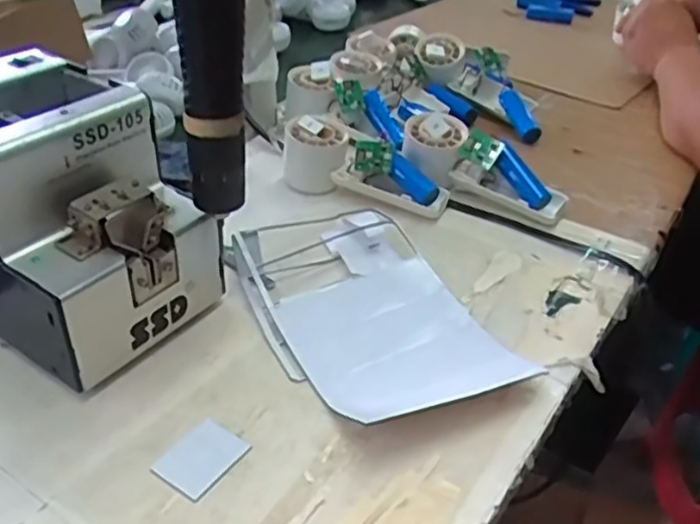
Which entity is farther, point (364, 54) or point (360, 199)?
point (364, 54)

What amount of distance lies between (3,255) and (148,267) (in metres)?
0.081

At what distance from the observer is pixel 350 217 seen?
1.872 ft

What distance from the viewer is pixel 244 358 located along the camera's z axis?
1.491ft

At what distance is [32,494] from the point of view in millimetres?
369

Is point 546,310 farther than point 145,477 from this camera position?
Yes

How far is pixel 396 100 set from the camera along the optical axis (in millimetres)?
736

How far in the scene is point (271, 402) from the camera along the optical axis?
42.8 cm

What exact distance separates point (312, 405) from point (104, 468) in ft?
0.408

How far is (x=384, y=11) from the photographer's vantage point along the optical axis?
134.9 centimetres

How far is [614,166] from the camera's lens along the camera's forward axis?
68.7 cm

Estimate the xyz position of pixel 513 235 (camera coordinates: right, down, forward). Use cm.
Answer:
(13.8, -2.2, 58.0)

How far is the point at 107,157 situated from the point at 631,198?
45.4 cm

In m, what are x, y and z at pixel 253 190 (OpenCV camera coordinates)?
(-0.089, -0.066, 0.633)

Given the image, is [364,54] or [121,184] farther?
[364,54]

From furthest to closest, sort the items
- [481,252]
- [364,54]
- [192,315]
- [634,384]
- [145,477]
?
[634,384], [364,54], [481,252], [192,315], [145,477]

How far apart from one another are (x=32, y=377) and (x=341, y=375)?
196 mm

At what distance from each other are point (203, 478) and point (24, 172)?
0.653 feet

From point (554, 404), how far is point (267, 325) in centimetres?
19.7

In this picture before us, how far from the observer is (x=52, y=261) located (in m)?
0.401

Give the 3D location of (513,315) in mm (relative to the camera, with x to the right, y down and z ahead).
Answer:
(119, 38, 498)

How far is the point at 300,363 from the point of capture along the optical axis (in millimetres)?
451

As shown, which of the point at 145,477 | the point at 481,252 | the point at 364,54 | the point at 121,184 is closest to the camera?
the point at 145,477
